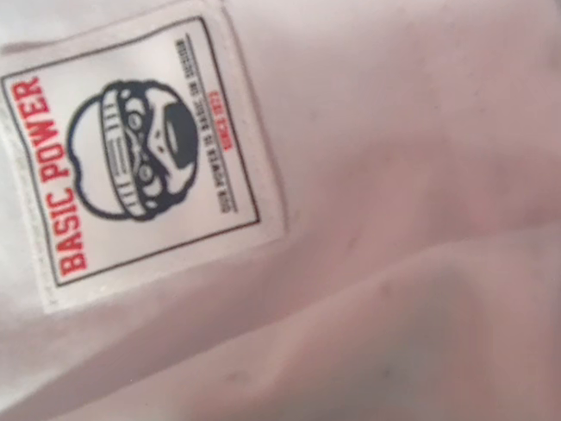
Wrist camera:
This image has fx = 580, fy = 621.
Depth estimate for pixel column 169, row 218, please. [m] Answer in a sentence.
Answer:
Relative to the camera, pixel column 169, row 218 sits at a depth of 0.099 m.
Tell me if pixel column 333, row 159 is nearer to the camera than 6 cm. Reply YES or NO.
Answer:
NO
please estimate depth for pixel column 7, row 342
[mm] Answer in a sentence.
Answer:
Along the camera's viewing axis, pixel column 7, row 342 is 103 mm out.
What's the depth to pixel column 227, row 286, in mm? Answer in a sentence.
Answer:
The range from the camera to pixel column 227, row 286 is 98 mm.
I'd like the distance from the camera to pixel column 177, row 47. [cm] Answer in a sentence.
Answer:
Pixel column 177, row 47 has a depth from the camera of 9.7 cm.
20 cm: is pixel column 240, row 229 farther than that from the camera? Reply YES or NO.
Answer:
NO
